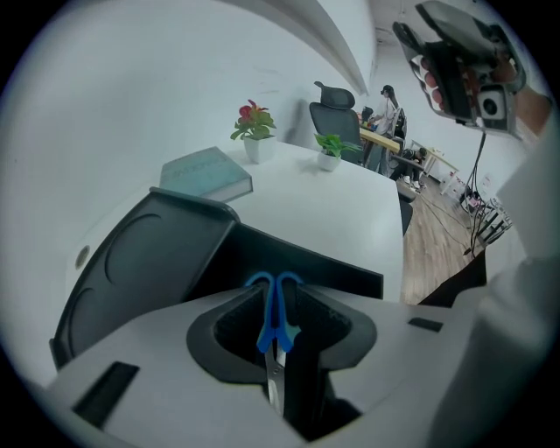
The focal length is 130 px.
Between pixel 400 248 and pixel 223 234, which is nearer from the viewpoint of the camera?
pixel 223 234

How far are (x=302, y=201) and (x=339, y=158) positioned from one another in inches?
6.52

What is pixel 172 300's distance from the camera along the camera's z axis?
0.069 metres

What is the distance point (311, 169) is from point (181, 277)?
342mm

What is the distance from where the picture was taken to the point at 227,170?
246 millimetres

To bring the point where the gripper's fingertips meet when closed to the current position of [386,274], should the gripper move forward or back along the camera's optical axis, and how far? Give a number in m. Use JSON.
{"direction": "forward", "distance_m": 0.035}

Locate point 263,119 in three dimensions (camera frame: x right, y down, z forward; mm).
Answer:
(-38, -243, 267)

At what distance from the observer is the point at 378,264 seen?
0.155m

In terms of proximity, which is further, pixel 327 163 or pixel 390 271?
pixel 327 163

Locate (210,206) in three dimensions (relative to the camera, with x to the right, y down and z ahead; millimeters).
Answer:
(-61, -13, 108)

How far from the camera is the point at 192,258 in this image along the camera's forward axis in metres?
0.089

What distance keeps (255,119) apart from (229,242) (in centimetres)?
30.3

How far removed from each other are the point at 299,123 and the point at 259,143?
752mm

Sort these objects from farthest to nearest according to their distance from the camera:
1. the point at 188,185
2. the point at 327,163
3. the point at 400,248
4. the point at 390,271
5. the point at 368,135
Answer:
the point at 368,135, the point at 327,163, the point at 188,185, the point at 400,248, the point at 390,271

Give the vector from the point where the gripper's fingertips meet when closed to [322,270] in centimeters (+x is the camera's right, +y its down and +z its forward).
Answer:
(3.0, -0.9, 0.2)

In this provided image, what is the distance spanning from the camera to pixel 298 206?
0.750 ft

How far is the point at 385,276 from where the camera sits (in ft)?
0.467

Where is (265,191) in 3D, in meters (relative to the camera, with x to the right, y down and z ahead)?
(-0.029, -0.060, 0.258)

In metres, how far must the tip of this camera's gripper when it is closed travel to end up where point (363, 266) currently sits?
0.114

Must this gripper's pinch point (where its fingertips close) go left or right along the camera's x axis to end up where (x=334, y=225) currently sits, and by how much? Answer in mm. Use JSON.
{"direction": "right", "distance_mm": 80}

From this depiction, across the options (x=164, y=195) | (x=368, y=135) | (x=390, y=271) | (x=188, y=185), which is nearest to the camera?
(x=164, y=195)

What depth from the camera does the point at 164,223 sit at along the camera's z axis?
10.7 centimetres

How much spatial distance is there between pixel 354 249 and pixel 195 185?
283mm

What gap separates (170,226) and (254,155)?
0.285m

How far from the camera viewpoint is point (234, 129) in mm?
448

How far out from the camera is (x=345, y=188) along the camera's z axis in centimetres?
27.4

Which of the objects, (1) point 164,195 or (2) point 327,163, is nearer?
(1) point 164,195
